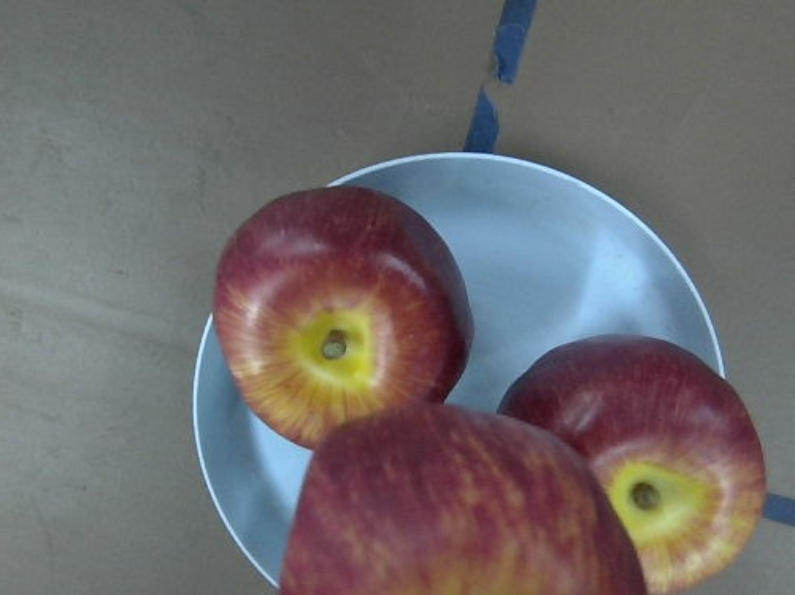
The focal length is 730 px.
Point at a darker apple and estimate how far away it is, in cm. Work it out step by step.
Position in the image: (345, 322)
Edge pixels: (223, 348), (456, 264)
Apparent span = sqrt((456 - 223)^2 + (348 - 264)^2) = 248 px
Real span: about 7.0 cm
Distance = focal length * real span / apparent span = 730 * 7.0 / 248 = 20.6 cm
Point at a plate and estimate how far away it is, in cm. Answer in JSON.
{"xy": [559, 267], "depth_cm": 25.5}
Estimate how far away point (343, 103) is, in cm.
25.2
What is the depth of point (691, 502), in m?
0.203
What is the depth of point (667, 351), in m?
0.213
